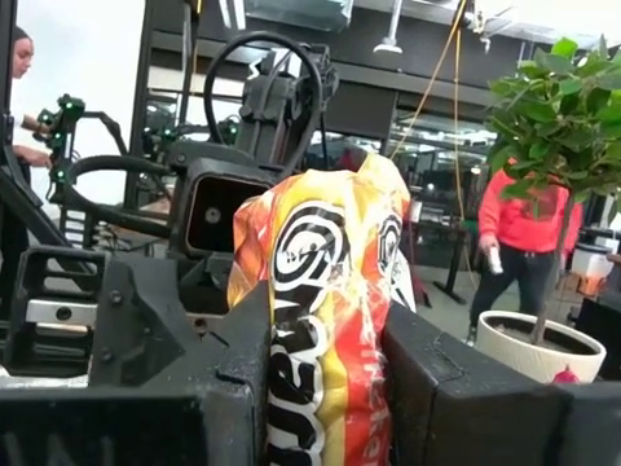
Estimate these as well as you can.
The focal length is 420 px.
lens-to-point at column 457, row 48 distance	4.13m
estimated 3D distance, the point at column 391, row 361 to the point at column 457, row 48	4.65m
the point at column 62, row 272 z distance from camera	0.18m
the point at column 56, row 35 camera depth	2.68m
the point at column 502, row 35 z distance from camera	4.25m
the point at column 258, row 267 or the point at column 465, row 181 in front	The point at column 258, row 267
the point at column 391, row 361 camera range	0.08m
